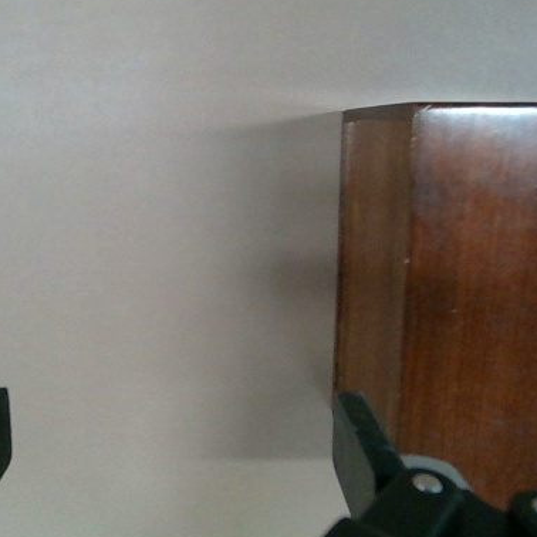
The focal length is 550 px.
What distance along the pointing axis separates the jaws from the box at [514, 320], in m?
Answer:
Approx. 0.238 m
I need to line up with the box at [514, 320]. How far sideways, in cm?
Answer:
Right by 23.8 cm
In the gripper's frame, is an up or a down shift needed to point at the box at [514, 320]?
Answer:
Down
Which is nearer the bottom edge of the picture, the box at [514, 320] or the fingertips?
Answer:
The fingertips
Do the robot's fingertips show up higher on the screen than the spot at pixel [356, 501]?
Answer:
Yes
